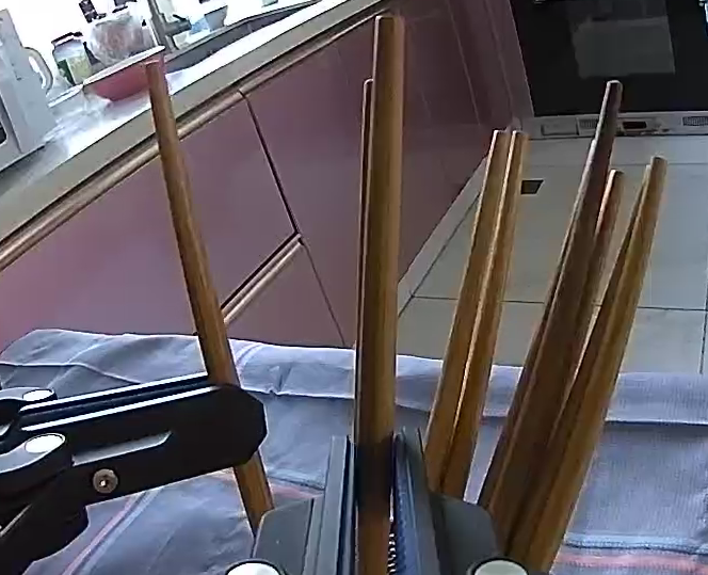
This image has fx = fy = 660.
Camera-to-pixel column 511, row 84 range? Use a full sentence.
By my estimate, pixel column 511, row 84 is 2.32 m from the camera.

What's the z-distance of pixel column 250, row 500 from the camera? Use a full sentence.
From the lens, pixel column 250, row 500 is about 0.15 m away.

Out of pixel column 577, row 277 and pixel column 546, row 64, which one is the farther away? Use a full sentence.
For pixel column 577, row 277 versus pixel column 546, row 64, the deeper object is pixel column 546, row 64.

